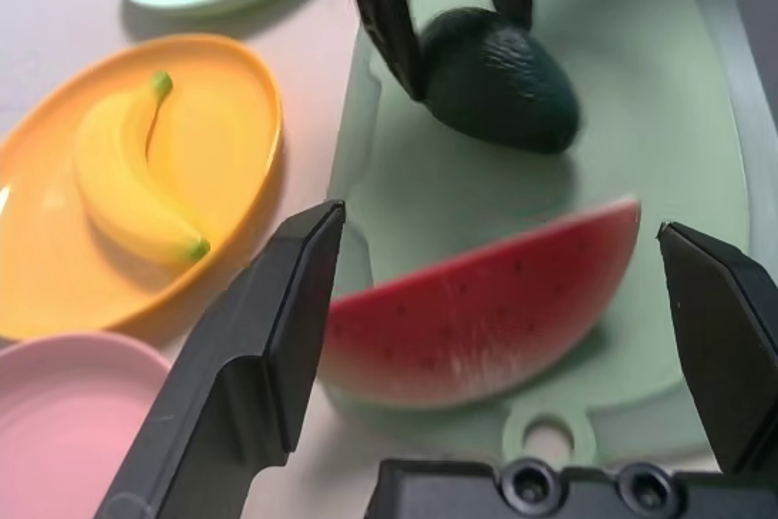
- Can I get the width of the avocado?
(A) 5 in
(B) 3 in
- (B)
- Distance, the mint green plate at pixel [636, 20] to the watermelon wedge at pixel [453, 333]?
(A) 12 in
(B) 27 in
(C) 8 in
(D) 18 in
- (C)
- Compute the depth of the mint green plate at pixel [636, 20] in camera coordinates.
(A) 12 in
(B) 22 in
- (A)
